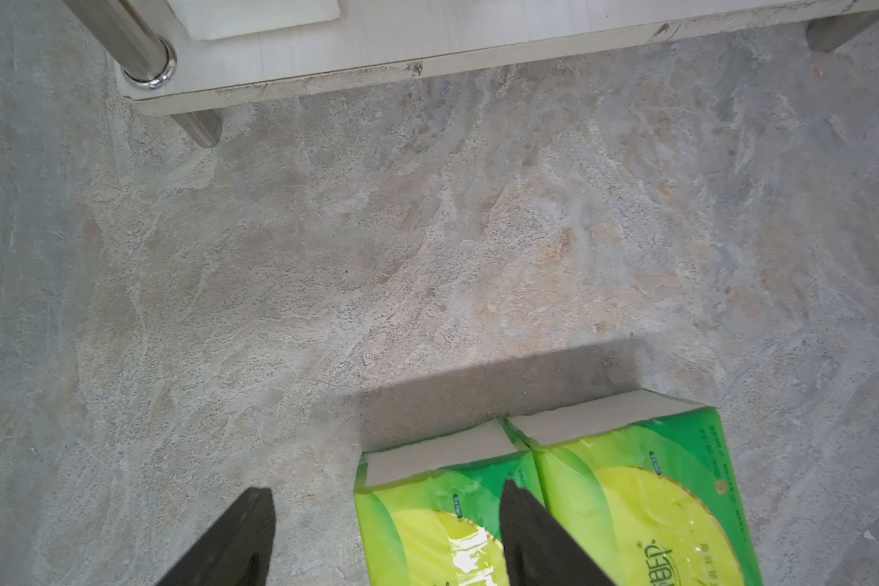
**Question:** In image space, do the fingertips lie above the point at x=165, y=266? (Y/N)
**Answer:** N

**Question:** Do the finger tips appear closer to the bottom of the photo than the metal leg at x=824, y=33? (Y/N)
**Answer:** Y

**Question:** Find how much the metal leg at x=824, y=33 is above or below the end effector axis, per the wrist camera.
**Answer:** 12.5 centimetres up

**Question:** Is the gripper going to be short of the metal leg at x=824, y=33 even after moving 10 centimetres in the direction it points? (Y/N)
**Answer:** Y

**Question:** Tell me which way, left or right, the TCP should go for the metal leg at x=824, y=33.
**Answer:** right

